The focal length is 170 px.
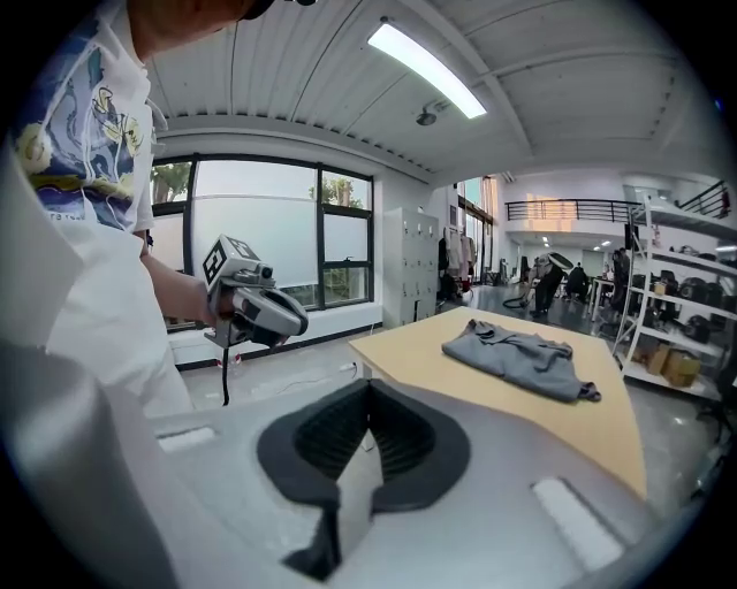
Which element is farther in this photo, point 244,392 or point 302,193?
point 302,193

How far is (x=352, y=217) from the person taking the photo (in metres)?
2.636

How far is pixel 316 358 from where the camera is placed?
196.8cm

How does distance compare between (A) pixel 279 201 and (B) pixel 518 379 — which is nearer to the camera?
(B) pixel 518 379

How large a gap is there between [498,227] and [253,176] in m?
7.792

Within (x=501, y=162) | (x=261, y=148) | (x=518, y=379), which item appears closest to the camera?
(x=518, y=379)

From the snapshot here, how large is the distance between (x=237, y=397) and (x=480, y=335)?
1.926 meters

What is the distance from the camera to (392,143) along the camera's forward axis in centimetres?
210.7

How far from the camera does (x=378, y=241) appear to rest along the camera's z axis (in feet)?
9.112

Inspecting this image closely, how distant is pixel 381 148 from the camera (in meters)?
2.246

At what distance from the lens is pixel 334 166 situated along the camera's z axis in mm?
2278

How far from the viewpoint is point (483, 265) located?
5.540 meters

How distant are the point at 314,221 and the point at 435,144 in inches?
86.16

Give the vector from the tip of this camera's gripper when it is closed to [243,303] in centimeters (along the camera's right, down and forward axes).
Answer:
(-16.0, -4.3, 9.2)

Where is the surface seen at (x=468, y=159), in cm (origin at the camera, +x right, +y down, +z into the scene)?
(167.4, -235.0, 229.4)

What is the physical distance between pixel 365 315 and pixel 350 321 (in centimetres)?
27.3

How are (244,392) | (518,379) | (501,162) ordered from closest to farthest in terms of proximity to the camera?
(518,379), (244,392), (501,162)

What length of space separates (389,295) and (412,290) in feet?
1.185

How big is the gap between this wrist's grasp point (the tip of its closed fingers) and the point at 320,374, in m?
1.832

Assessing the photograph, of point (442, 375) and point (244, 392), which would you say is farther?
point (244, 392)

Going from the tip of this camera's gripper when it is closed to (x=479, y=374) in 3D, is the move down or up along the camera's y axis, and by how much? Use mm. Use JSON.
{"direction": "down", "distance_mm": 198}

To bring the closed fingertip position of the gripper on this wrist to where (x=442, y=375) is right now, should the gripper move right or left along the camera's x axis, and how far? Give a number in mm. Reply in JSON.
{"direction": "right", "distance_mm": 231}

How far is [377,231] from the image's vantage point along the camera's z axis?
276.2cm

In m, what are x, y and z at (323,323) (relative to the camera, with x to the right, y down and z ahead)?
(-0.664, 0.393, 2.351)

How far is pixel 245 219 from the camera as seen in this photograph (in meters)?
1.828

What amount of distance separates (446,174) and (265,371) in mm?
4261

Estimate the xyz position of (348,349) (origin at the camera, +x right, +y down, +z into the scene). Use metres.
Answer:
(-0.294, 0.706, 2.219)
